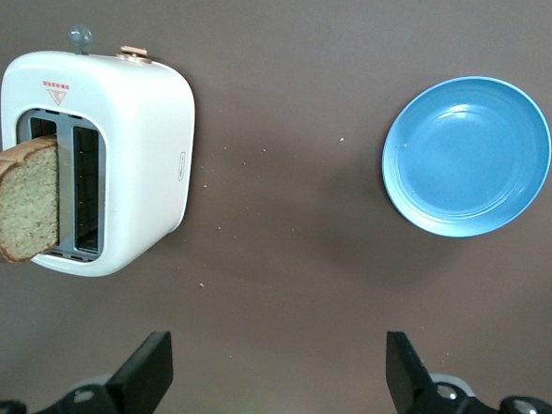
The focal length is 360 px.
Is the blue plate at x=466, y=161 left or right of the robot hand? Right.
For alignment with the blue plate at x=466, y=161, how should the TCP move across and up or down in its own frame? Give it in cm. Right: 21.6 centimetres / up: 8.6 centimetres.
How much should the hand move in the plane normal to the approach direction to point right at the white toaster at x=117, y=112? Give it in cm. Left: 15.7 centimetres / up: 12.8 centimetres.
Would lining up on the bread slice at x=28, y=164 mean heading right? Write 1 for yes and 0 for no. 0
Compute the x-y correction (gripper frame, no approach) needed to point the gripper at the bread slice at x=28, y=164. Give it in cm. Left: 23.0 centimetres / up: 8.0 centimetres.
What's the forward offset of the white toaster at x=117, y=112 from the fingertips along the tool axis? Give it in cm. About 17.2 centimetres.
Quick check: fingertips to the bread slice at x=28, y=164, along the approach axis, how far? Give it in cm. About 15.8 centimetres.
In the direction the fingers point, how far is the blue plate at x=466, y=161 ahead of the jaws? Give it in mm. About 304 millimetres.
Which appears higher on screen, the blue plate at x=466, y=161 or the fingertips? The blue plate at x=466, y=161.
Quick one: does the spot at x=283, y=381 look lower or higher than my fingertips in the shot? Lower.
